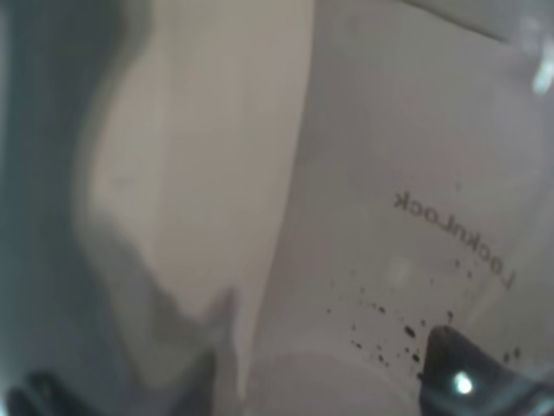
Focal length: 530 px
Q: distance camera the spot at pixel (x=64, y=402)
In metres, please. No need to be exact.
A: 0.08 metres
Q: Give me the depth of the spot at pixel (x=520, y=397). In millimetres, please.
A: 86 millimetres
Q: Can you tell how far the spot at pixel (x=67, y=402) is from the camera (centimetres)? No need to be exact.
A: 8 centimetres
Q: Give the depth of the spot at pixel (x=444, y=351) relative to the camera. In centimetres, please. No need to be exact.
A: 10 centimetres
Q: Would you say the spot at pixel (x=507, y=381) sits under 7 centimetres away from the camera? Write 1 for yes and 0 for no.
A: 0
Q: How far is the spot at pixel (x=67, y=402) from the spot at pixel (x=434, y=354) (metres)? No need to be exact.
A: 0.07 metres
